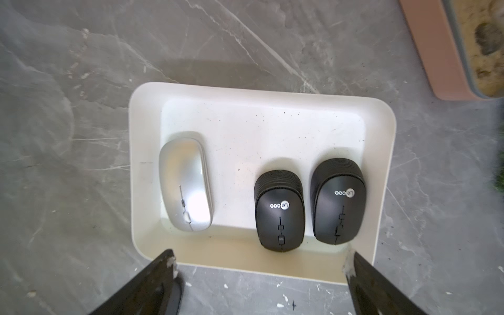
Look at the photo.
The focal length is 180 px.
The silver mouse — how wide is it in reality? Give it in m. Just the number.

0.06

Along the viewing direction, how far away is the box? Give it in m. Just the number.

0.22

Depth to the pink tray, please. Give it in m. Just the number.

0.19

